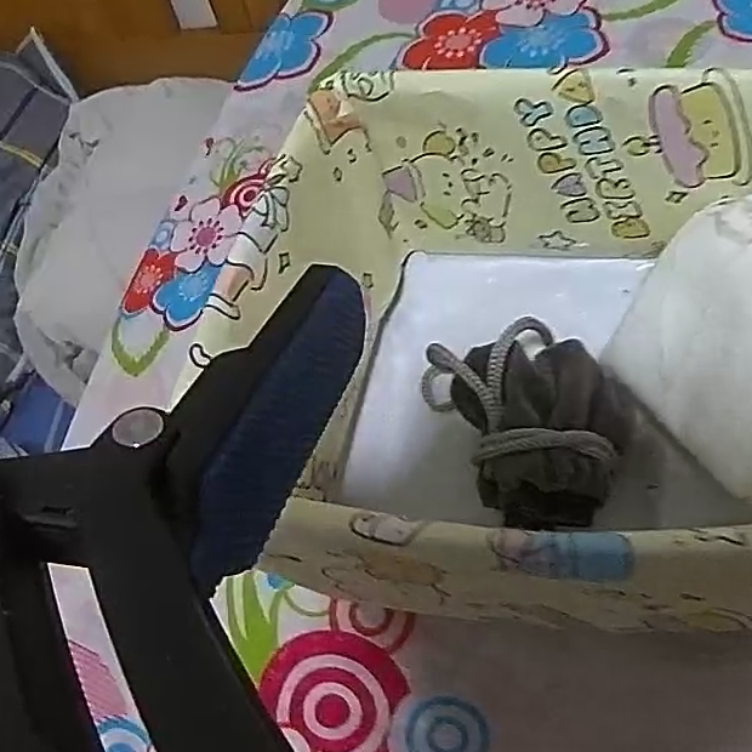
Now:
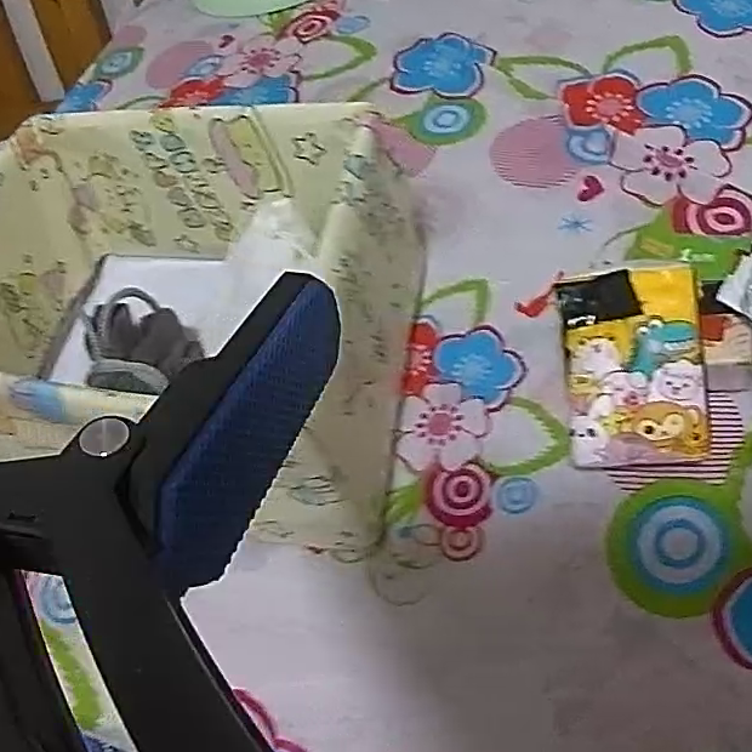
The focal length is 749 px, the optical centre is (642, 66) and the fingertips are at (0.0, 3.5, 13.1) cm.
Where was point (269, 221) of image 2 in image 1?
[746, 221]
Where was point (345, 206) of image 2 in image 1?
out of view
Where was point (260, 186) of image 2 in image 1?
[705, 171]
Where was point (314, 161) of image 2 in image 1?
out of view
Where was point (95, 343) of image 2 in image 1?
[485, 402]
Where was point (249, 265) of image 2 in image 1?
[731, 281]
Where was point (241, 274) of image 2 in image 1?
[716, 293]
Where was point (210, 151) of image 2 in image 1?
[642, 127]
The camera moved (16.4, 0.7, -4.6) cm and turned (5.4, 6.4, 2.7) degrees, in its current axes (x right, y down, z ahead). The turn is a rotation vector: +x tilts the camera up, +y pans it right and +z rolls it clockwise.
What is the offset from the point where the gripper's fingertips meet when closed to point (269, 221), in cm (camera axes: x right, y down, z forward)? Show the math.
In image 1: (746, 221)
Lens distortion: too large to triangulate
Depth ≈ 27.3 cm
Right of the camera ≈ -15.2 cm
Down from the camera ≈ 6.3 cm
From the fingertips = (right, down, depth) - fingertips = (-15.2, 6.3, 27.3) - (0.0, 3.5, 13.1) = (-15.2, 2.8, 14.2) cm
Between the fingers? no
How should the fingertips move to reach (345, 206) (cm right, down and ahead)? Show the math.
In image 1: out of view, so can't triangulate
Depth ≈ 24.0 cm
Right of the camera ≈ -10.2 cm
Down from the camera ≈ 4.8 cm
From the fingertips = (right, down, depth) - fingertips = (-10.2, 4.8, 24.0) - (0.0, 3.5, 13.1) = (-10.2, 1.3, 10.9) cm
Between the fingers? no
